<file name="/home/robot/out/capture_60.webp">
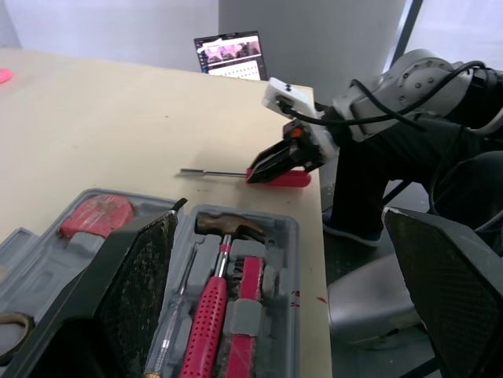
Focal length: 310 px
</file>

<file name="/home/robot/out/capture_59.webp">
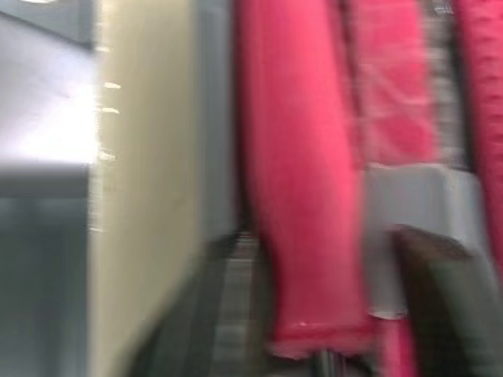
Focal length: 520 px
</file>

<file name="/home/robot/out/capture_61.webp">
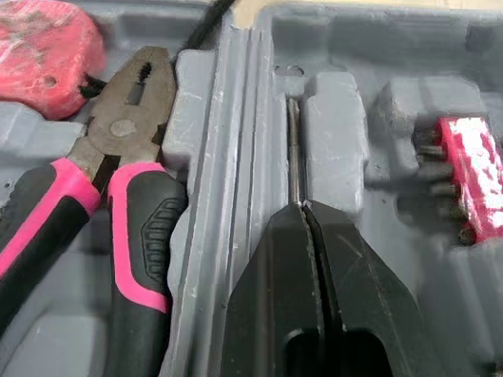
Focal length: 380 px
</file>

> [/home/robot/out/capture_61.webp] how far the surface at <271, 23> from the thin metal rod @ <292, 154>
About 0.066 m.
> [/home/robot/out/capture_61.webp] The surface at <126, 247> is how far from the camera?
About 0.095 m.
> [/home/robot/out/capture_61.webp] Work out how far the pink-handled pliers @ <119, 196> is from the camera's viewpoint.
About 0.102 m.
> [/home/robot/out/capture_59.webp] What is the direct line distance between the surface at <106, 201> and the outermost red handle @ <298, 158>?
About 0.051 m.
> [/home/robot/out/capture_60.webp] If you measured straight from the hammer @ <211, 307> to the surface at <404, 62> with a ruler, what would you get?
About 0.293 m.
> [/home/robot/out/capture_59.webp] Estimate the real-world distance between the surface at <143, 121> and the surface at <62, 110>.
About 0.154 m.
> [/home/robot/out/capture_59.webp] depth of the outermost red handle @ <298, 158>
About 0.100 m.
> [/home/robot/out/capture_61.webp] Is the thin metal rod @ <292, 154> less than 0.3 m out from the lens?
Yes.
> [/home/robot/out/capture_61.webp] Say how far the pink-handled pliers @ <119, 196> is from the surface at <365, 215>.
About 0.074 m.
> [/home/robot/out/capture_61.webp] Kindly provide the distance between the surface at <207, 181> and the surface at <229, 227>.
About 0.016 m.
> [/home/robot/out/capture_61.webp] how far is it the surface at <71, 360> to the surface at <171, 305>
About 0.025 m.
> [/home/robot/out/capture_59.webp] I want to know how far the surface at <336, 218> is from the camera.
About 0.098 m.
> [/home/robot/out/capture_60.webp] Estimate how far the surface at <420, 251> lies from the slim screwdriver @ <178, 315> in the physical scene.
About 0.206 m.
